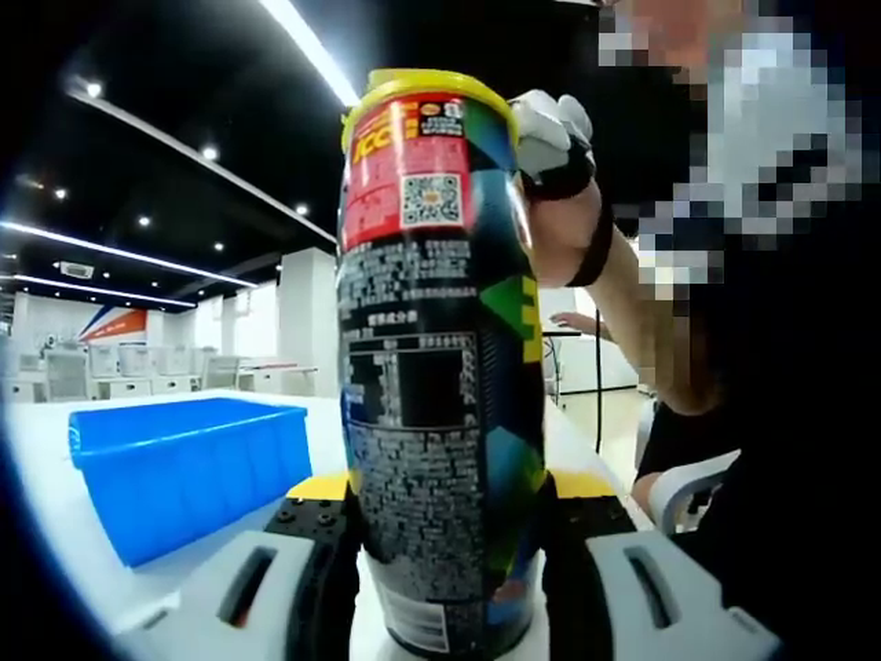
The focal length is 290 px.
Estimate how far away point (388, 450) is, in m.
0.07
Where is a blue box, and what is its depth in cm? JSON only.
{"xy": [230, 444], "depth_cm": 15.2}
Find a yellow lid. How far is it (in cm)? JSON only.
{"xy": [393, 88], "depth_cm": 6.8}
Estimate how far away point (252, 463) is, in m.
0.17
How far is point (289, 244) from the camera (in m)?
4.07
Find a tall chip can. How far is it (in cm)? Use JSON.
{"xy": [442, 382], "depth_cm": 6.4}
